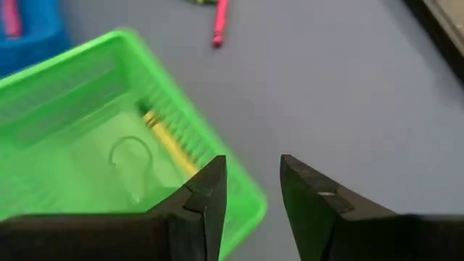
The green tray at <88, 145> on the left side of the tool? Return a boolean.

True

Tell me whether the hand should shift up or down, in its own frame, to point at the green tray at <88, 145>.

Down

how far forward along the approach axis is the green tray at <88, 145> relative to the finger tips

0.073 metres

